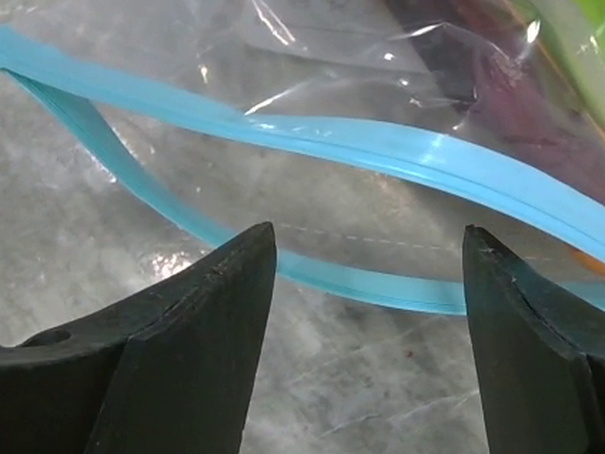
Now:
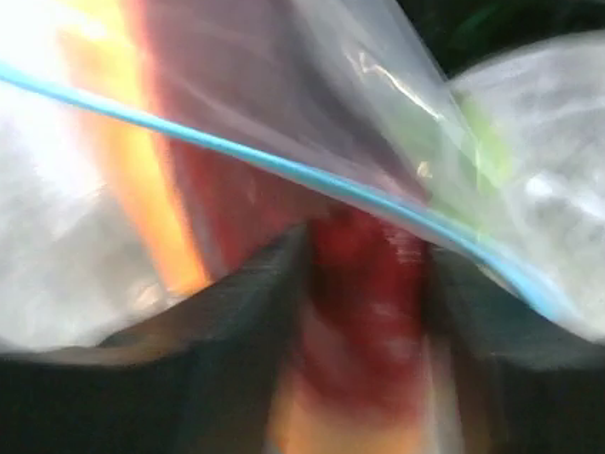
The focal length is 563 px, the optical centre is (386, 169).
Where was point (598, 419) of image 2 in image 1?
on the gripper
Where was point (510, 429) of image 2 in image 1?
on the gripper
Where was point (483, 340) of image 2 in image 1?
on the gripper
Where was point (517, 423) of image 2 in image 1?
on the gripper
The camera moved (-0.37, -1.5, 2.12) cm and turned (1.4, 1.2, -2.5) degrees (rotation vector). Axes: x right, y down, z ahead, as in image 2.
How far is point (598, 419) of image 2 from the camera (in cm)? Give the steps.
In image 1: it moves with the camera, so can't triangulate
Estimated depth ≈ 3.7 cm
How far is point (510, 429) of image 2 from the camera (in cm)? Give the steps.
In image 1: it moves with the camera, so can't triangulate
Estimated depth ≈ 5.2 cm
